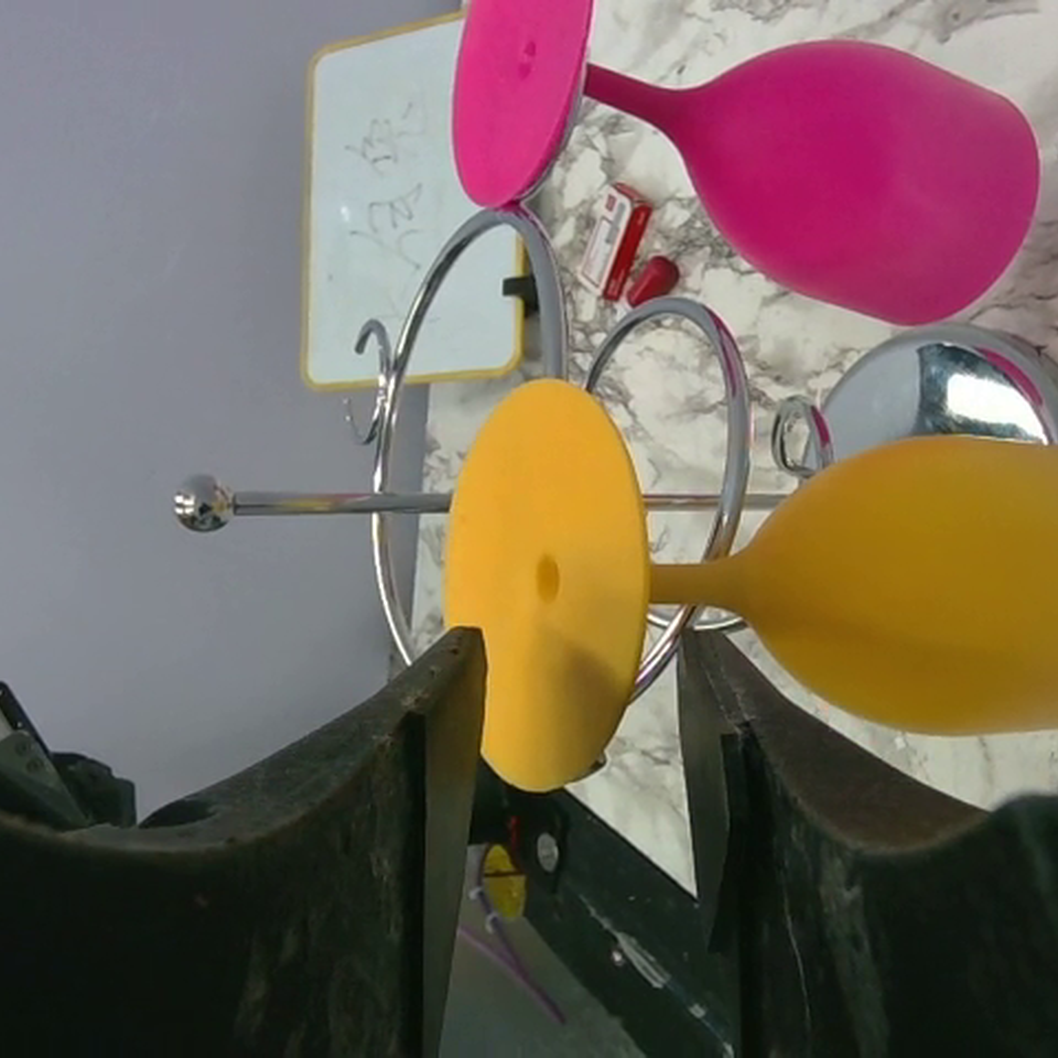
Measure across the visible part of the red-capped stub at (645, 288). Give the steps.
True size: about 3.5 cm
Opposite edges: (630, 304), (670, 263)
Size in pixels = sqrt((670 - 630)^2 + (304 - 263)^2) = 57 px
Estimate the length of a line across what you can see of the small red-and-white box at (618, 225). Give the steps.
True size: about 7.0 cm
Opposite edges: (597, 291), (631, 189)
Size in pixels = sqrt((631 - 597)^2 + (291 - 189)^2) = 108 px
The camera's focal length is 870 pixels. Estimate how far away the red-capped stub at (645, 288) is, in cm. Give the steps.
Distance = focal length * true size / size in pixels = 870 * 3.5 / 57 = 53.4 cm
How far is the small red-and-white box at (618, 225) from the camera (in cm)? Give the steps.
Distance = focal length * true size / size in pixels = 870 * 7.0 / 108 = 56.4 cm
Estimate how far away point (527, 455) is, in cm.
16.0
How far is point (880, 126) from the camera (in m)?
0.245
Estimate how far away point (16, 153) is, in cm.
69.7
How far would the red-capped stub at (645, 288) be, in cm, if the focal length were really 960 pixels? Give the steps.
Distance = focal length * true size / size in pixels = 960 * 3.5 / 57 = 58.9 cm
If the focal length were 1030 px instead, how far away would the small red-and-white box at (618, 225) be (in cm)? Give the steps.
Distance = focal length * true size / size in pixels = 1030 * 7.0 / 108 = 66.8 cm
